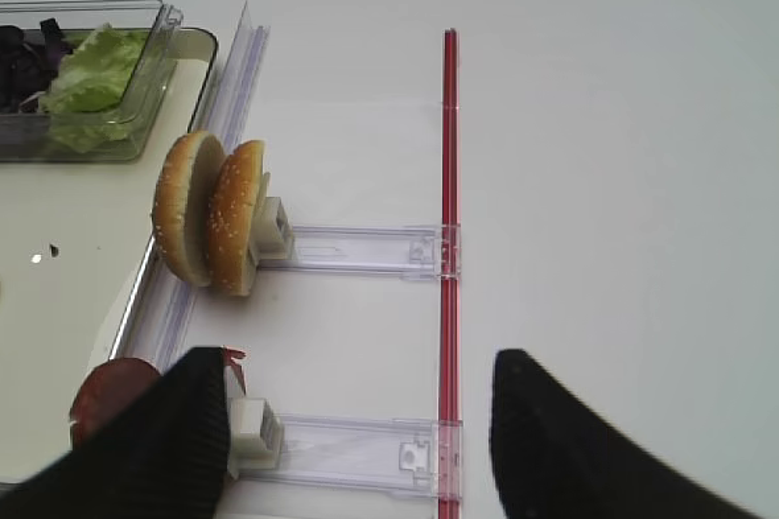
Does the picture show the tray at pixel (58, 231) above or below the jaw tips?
above
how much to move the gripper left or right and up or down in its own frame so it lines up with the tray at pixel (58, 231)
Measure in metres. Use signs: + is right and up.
(-0.202, -0.096)
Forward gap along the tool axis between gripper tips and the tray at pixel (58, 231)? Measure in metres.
0.309
